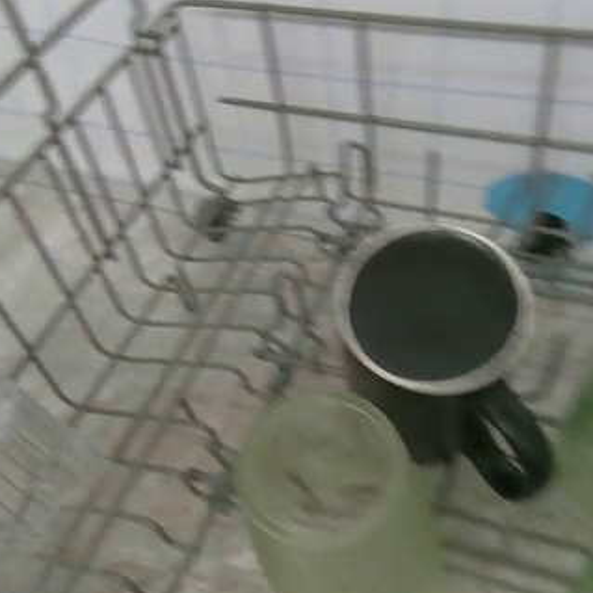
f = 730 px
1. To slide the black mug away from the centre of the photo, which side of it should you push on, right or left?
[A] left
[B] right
A
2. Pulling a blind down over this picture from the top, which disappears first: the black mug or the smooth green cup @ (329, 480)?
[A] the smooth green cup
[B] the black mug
B
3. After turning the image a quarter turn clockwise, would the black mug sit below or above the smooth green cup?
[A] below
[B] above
A
